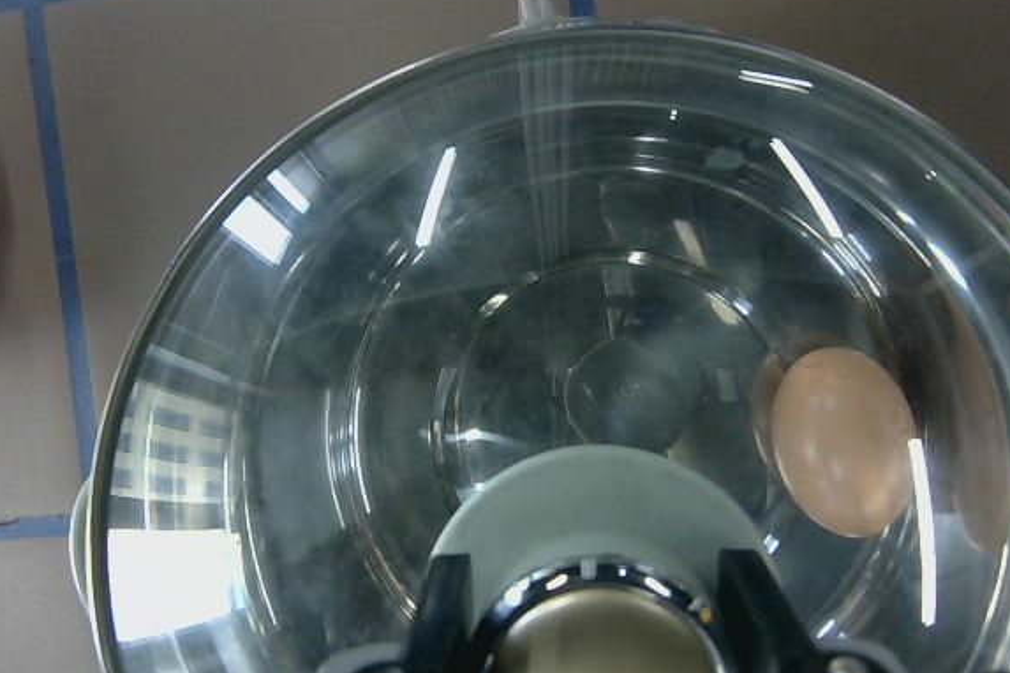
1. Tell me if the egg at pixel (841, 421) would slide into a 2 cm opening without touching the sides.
No
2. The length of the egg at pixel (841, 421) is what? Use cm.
5.6 cm
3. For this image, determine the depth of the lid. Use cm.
27.7 cm
